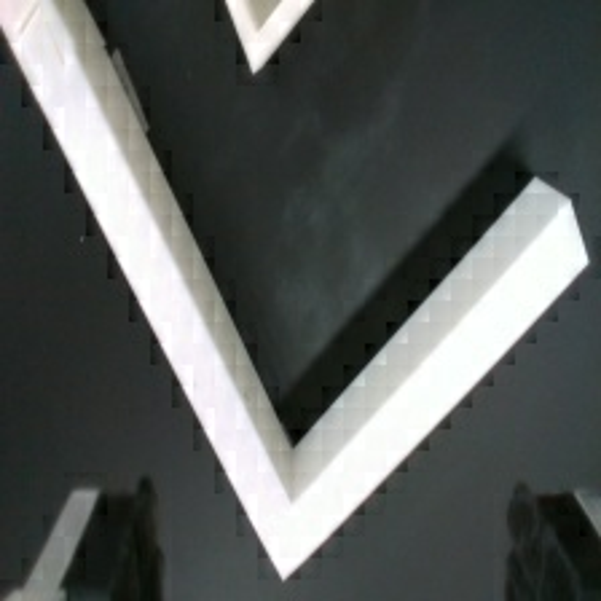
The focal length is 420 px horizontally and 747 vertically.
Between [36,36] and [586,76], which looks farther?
[586,76]

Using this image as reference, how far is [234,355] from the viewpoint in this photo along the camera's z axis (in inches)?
8.19

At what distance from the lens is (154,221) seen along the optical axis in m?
0.182

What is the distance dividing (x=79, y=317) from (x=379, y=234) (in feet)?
0.514

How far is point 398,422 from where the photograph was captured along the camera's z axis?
202 millimetres

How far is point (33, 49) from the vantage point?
16.9 cm

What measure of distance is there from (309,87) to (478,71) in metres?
0.080

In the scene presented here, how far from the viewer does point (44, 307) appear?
21.9 cm

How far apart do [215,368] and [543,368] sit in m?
0.173

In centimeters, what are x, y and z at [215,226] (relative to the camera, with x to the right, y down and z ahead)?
(-4.4, -1.9, 21.2)

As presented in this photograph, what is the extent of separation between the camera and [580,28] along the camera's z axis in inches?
7.79

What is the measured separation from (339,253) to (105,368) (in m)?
0.128

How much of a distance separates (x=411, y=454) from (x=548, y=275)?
0.089 meters

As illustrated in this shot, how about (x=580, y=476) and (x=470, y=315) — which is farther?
(x=580, y=476)

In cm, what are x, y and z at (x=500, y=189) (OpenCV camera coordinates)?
(9.7, -3.0, 21.0)

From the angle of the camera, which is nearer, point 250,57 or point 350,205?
point 250,57

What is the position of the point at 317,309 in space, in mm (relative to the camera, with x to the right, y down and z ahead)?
(7, 4, 220)

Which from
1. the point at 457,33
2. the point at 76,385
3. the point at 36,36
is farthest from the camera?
the point at 76,385

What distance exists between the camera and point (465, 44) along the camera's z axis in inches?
7.81

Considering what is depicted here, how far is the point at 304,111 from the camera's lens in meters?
0.202

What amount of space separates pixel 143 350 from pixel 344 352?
0.350ft

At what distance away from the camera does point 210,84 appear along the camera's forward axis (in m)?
0.199

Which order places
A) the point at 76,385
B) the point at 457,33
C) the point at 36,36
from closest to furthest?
1. the point at 36,36
2. the point at 457,33
3. the point at 76,385
